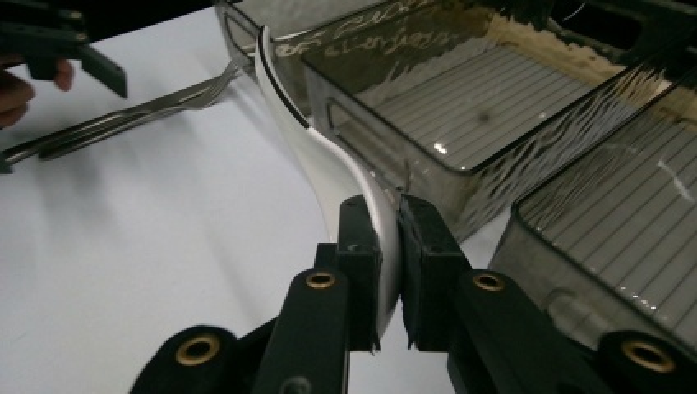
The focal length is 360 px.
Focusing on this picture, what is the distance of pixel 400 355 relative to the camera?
0.192 metres

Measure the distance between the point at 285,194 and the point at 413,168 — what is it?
113mm

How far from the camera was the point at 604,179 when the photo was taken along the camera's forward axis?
256mm

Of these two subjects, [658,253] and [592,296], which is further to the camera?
[658,253]

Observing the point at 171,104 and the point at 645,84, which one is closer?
the point at 645,84

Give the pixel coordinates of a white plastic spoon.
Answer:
(316, 151)

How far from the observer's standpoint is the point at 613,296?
13.1 cm

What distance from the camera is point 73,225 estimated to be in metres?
0.268

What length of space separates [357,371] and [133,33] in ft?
1.638

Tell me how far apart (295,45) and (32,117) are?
295mm

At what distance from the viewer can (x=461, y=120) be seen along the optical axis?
30.9cm

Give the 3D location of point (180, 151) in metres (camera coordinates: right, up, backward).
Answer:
(-0.147, 0.040, -0.312)

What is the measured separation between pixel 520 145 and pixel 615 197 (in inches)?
4.70

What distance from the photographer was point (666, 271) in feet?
0.688

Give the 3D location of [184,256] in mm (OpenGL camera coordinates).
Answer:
(-111, -41, -242)

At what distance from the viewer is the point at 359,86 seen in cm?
31.8

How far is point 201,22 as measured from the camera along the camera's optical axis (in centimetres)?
47.1
